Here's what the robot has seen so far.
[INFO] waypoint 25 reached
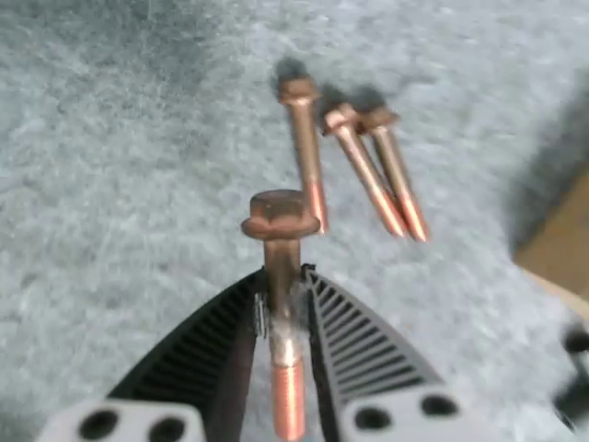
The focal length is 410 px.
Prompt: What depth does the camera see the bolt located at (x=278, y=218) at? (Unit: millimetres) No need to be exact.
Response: 114 mm

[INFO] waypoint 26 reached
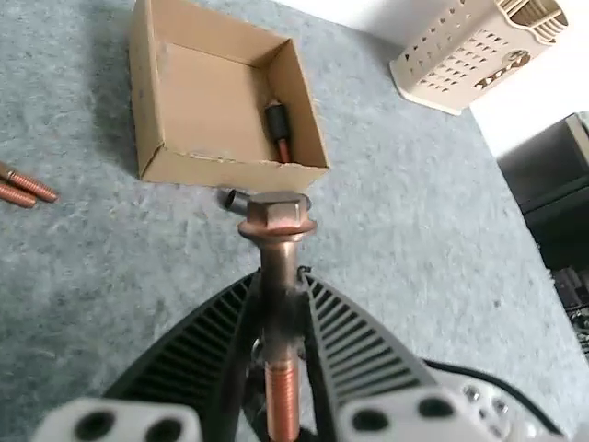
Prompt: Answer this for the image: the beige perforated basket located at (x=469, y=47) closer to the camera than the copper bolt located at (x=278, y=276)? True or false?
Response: false

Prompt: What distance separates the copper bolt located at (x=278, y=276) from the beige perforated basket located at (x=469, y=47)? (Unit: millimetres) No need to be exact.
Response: 525 mm

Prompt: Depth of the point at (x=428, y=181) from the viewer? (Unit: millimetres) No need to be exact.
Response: 541 mm

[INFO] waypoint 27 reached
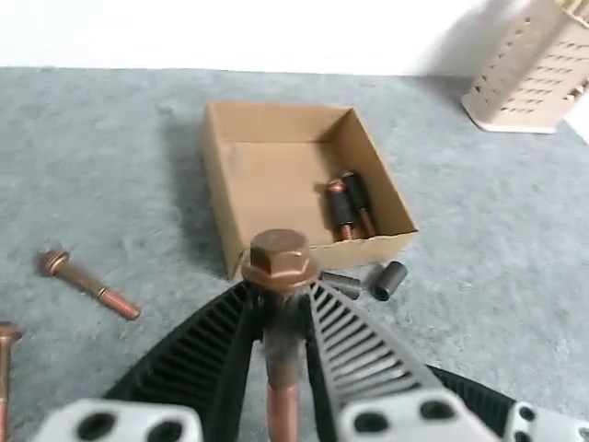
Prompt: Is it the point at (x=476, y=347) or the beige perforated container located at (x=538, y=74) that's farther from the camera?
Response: the beige perforated container located at (x=538, y=74)

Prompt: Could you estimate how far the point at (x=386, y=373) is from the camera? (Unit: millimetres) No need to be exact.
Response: 83 mm

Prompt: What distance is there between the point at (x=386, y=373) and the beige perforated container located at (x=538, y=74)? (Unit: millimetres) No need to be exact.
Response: 528 mm

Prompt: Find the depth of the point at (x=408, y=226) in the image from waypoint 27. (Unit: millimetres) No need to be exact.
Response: 352 mm

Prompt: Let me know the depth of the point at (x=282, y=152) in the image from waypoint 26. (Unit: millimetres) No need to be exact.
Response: 405 mm

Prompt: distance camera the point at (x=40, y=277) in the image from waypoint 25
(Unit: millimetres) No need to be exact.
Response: 197 mm

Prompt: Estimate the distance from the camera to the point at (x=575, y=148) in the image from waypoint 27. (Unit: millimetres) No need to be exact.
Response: 591 mm

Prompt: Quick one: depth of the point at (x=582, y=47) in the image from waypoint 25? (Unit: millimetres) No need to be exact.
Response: 218 mm

